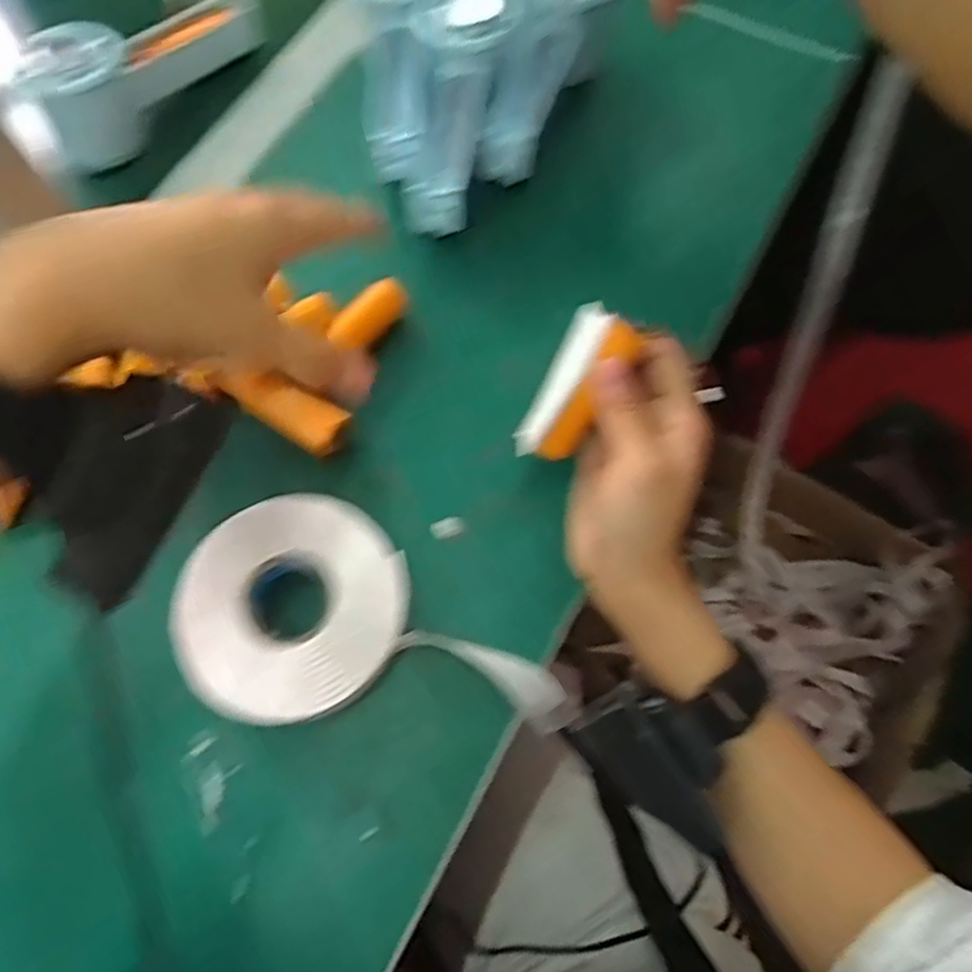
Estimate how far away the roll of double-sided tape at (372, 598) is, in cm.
34.3
